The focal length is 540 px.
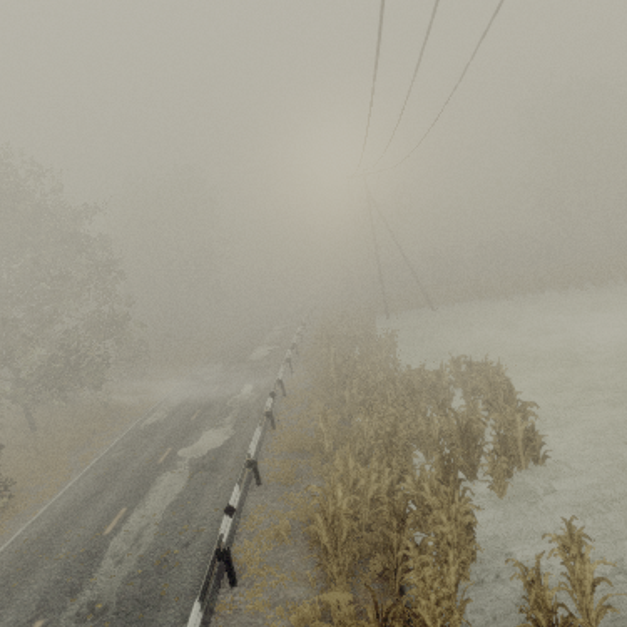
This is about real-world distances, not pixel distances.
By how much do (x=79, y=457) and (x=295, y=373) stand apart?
1250 cm

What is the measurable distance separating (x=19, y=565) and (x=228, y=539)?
5.94 meters

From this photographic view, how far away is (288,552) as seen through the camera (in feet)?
42.5

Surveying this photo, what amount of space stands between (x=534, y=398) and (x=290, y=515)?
11.3 metres

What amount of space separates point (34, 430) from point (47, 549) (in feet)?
58.0

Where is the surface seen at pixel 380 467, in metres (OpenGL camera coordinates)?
(1.61, -3.86, -14.15)

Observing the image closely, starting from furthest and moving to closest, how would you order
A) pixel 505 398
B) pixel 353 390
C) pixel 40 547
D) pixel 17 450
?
pixel 17 450 > pixel 353 390 > pixel 505 398 > pixel 40 547

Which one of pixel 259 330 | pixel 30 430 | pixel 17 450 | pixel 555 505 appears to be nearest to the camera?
pixel 555 505

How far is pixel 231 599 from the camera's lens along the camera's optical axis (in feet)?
37.6

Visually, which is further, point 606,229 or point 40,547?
point 606,229

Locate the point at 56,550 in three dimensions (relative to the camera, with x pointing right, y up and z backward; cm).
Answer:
(-720, -654, -1473)

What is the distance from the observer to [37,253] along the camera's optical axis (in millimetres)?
29002

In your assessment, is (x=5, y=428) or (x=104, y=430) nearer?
(x=104, y=430)

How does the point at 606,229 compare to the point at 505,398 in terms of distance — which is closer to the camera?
the point at 505,398

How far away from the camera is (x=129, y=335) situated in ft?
103

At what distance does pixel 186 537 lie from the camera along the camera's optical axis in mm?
14149

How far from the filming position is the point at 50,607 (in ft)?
39.4
